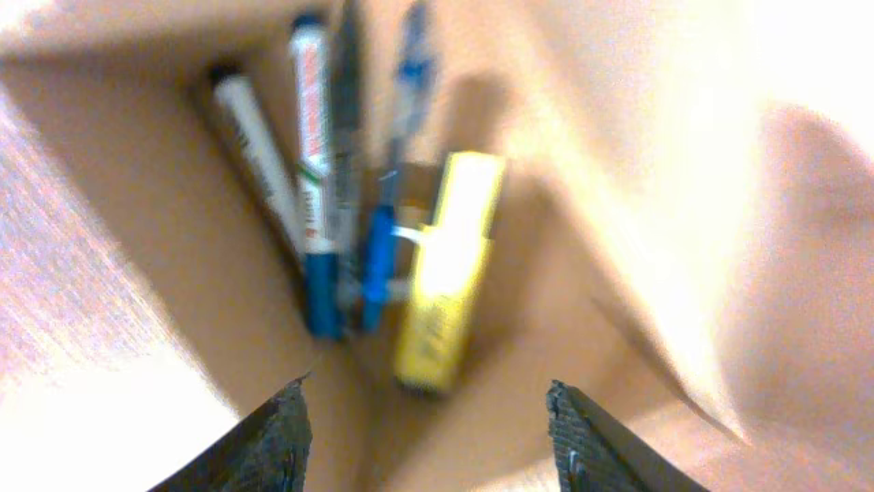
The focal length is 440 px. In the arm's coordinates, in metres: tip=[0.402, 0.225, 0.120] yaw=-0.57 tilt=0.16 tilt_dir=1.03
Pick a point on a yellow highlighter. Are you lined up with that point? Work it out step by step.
Yellow highlighter: pixel (454, 241)
Where the gripper would land: (435, 255)
Offset right in the picture ≈ 0.008 m
Offset up in the picture ≈ 0.008 m
Picture right, in the arm's axes = (cos(yaw), sin(yaw)) = (cos(-0.57), sin(-0.57)) = (0.842, -0.540)
Picture up, in the arm's axes = (-sin(yaw), cos(yaw)) = (0.540, 0.842)
Move = offset right × picture right + offset up × picture up = 0.008 × (0.842, -0.540) + 0.008 × (0.540, 0.842) = (0.011, 0.002) m
Target = tip + move = (0.402, 0.225) + (0.011, 0.002) = (0.413, 0.227) m
Length of the move = √(0.011² + 0.002²) = 0.011 m
Lined up (within 0.02 m)? 0.011 < 0.02, so yes
